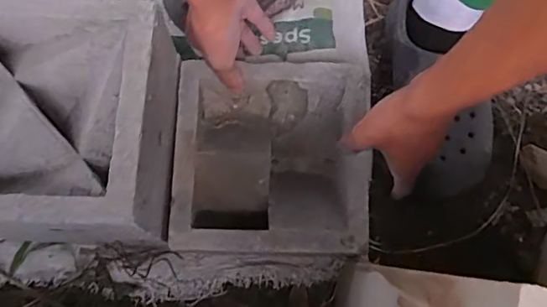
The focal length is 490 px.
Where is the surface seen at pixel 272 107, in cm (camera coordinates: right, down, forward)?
(-0.1, -5.1, 54.7)

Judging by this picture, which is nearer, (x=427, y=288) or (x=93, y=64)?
(x=427, y=288)

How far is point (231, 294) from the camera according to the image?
556 mm

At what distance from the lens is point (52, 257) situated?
21.64 inches

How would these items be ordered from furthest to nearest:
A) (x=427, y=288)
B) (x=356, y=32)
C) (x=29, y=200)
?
(x=356, y=32) > (x=29, y=200) > (x=427, y=288)

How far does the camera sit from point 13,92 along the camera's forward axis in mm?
431

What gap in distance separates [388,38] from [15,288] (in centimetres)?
53.3

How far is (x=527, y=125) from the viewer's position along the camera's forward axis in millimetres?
606

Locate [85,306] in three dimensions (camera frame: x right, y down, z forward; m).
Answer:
(-0.205, 0.167, 0.537)

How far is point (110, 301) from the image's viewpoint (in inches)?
21.36

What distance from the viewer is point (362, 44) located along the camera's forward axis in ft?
2.060

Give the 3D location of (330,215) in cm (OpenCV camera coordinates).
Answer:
(5.8, 6.3, 49.3)

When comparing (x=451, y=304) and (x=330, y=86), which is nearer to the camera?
(x=451, y=304)

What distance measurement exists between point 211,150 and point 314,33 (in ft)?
0.709

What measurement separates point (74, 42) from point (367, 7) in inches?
15.36

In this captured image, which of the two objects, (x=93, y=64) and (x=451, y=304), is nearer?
(x=451, y=304)

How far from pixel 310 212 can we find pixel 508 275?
0.257m

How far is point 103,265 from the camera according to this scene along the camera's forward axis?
52.6 centimetres

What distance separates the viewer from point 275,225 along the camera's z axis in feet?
1.590

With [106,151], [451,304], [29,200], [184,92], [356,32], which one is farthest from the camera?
[356,32]

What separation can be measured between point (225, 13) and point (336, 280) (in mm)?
316

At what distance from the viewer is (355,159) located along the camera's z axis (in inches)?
19.71

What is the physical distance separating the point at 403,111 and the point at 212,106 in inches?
9.36
